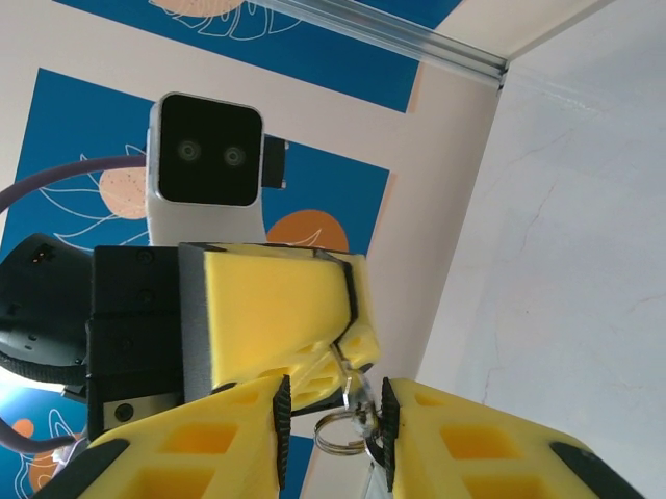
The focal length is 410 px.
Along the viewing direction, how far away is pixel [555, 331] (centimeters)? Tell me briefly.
The range from the camera to pixel [555, 331] is 43.2 cm.

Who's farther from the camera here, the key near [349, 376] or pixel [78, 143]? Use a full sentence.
Of the key near [349, 376] and pixel [78, 143], the more distant from the viewpoint is pixel [78, 143].

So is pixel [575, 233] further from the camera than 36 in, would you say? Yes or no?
No

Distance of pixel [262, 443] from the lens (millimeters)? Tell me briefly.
The distance from the camera to pixel [262, 443] is 68 mm.

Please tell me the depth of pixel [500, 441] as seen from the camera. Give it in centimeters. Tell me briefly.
Looking through the camera, pixel [500, 441] is about 6.7 cm away.

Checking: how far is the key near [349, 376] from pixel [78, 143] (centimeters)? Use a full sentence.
In the real scene, the key near [349, 376] and pixel [78, 143] are separated by 73.8 cm, point to point.

